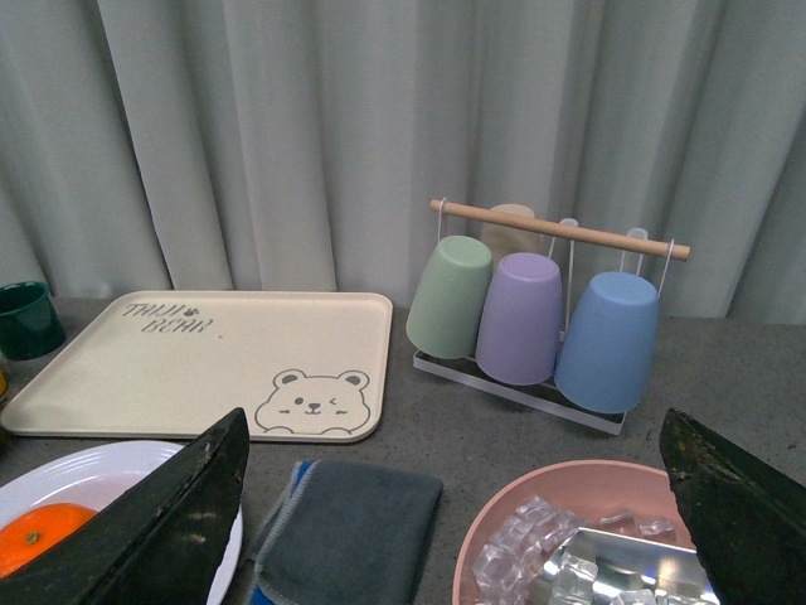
### Figure out the three-component gripper-frame offset to the plate @ (91,478). Answer in inches. Use a full sentence.
The three-part move needed to put the fingertips on the plate @ (91,478) is 10.6 inches to the left, 10.3 inches down and 8.4 inches forward.

### the dish rack @ (544,396) less than 9 inches from the end effector fingertips
Write 1 for yes and 0 for no.
0

### Along the hand's up/down axis, how far is the orange @ (48,523) from the gripper's pointing line in inches? Use a full sentence.
In the gripper's frame, the orange @ (48,523) sits relative to its pointing line, up or down, at 8.8 inches down.

### If the hand keeps moving straight where it points, how far until the fingertips are level with the orange @ (48,523) in inches? Use a full sentence.
The axial distance from the jaws to the orange @ (48,523) is 5.5 inches.

### teleop check: sideways distance from claw to the orange @ (48,523) in inches? Use a full sentence.
With respect to the gripper tips, the lateral displacement of the orange @ (48,523) is 9.8 inches to the left.

